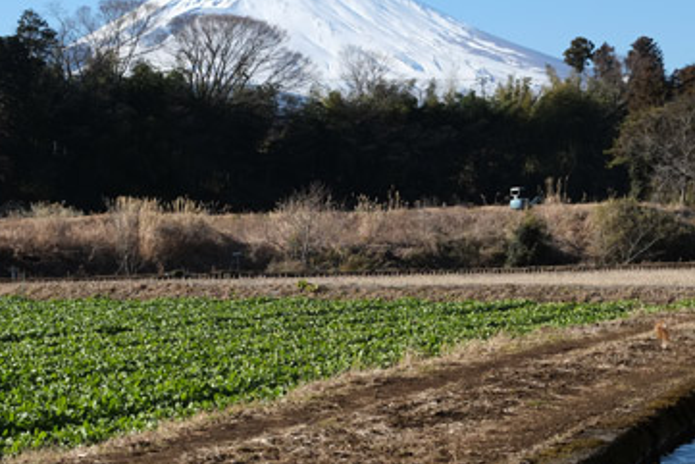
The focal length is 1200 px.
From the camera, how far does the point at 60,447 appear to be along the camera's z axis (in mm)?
8620

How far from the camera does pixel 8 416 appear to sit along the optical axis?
9.99 metres

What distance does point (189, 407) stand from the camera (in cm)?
1046

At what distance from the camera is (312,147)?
52695 millimetres

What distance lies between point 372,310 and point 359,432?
12536 millimetres

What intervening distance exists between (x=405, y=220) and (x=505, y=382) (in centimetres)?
2478

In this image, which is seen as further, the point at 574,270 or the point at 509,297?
the point at 574,270

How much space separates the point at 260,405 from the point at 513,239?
82.2ft

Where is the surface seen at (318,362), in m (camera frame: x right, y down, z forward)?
(-0.33, 1.50, 13.73)

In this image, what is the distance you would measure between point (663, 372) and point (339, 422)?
4.33 m

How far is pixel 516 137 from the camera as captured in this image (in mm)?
56870

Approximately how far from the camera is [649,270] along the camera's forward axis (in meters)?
29.9

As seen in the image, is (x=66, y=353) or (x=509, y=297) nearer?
(x=66, y=353)

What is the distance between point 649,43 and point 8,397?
215ft

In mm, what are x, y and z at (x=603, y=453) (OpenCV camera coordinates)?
(1767, 1531, 8349)

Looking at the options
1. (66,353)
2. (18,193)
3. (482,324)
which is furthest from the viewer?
(18,193)

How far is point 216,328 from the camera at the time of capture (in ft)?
59.7

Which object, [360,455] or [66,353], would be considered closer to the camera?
[360,455]

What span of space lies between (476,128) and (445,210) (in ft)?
62.3

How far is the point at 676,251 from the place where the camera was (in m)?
35.4

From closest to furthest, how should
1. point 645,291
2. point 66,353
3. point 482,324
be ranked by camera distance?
point 66,353 → point 482,324 → point 645,291

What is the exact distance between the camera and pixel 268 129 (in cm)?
5303

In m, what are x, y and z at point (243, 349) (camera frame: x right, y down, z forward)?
(-1.31, 1.48, 15.08)
